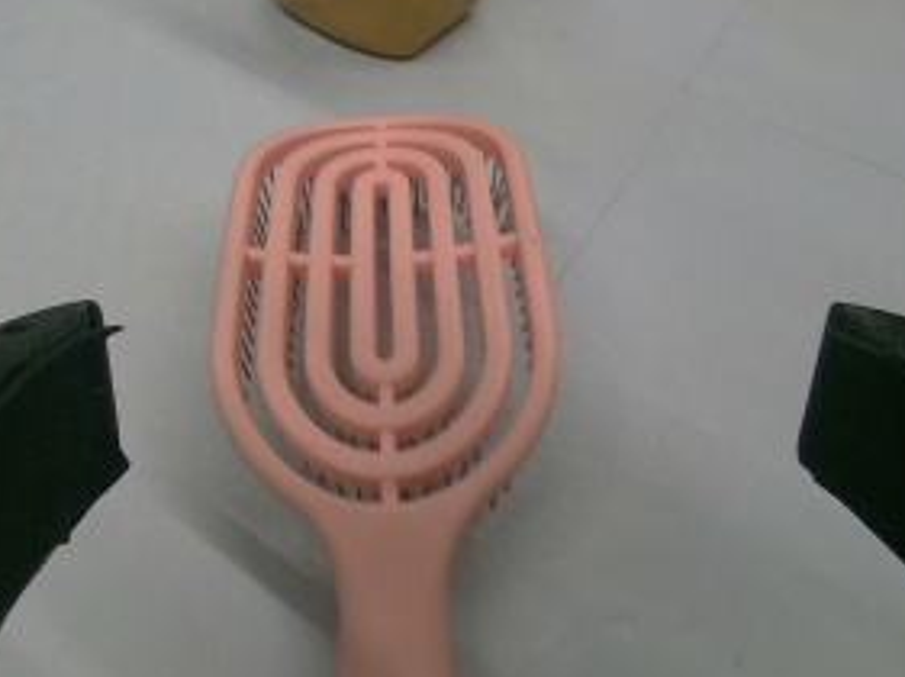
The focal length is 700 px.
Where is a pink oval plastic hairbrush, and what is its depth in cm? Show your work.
Position in the image: (388, 362)
Opposite edges: (220, 404), (549, 404)
Size in pixels = 549 − 220 = 329 px
True size ≈ 6.5 cm
Distance from the camera = focal length × true size / size in pixels = 700 × 6.5 / 329 = 13.8 cm
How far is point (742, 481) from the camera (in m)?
0.167
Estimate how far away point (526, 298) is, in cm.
15.3
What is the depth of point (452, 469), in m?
0.135
